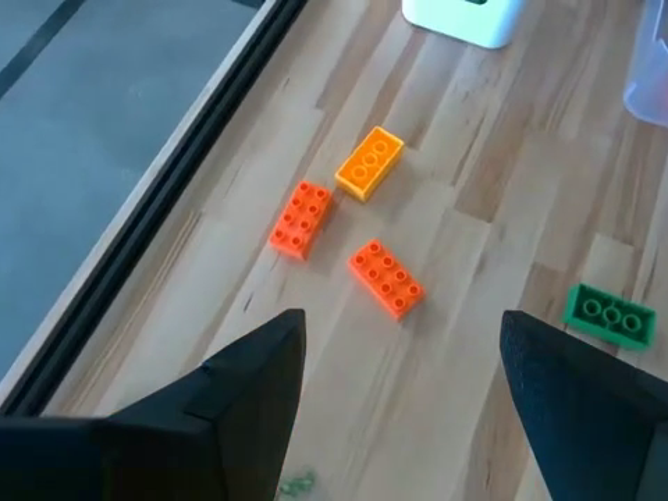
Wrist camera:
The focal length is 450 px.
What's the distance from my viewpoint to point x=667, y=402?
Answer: Its depth is about 6.1 centimetres.
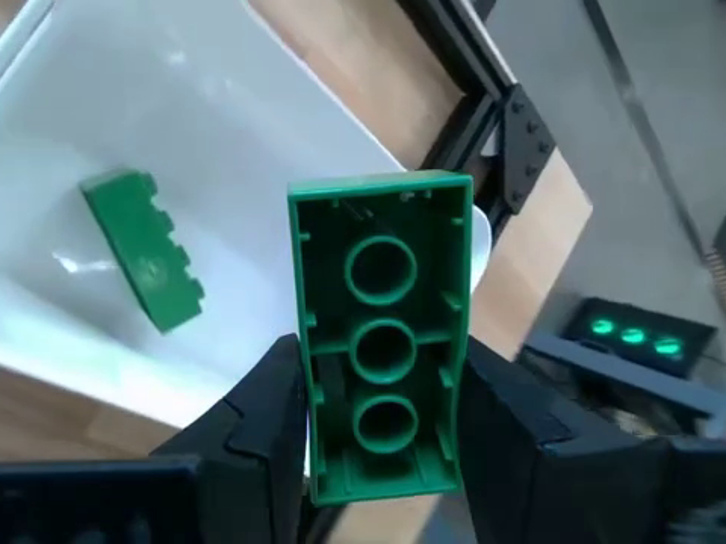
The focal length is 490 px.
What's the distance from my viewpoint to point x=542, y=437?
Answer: Its depth is about 6.5 centimetres.
